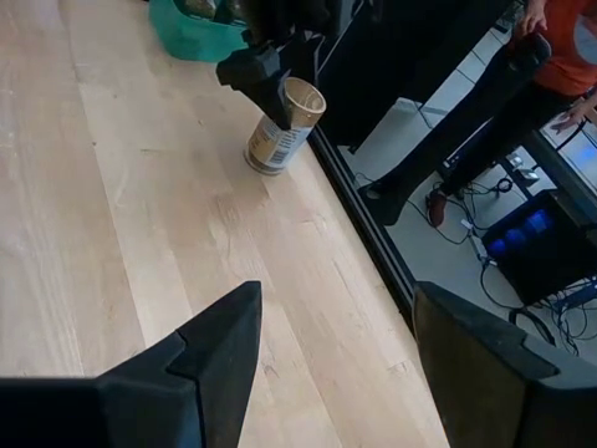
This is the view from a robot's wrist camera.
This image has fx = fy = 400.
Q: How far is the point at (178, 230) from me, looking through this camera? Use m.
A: I'd estimate 0.409 m.
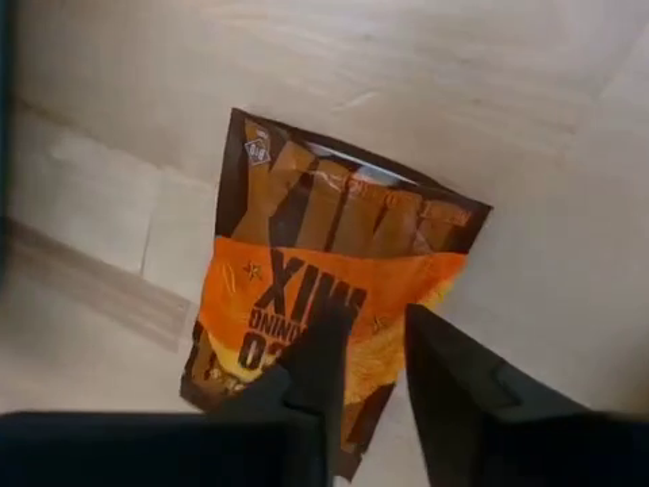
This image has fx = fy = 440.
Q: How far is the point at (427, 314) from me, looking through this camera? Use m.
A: I'd estimate 0.098 m.
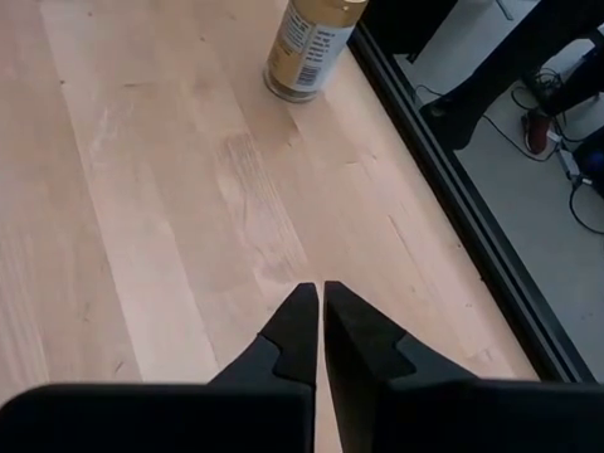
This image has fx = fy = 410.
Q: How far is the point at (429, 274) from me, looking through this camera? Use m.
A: I'd estimate 0.360 m.
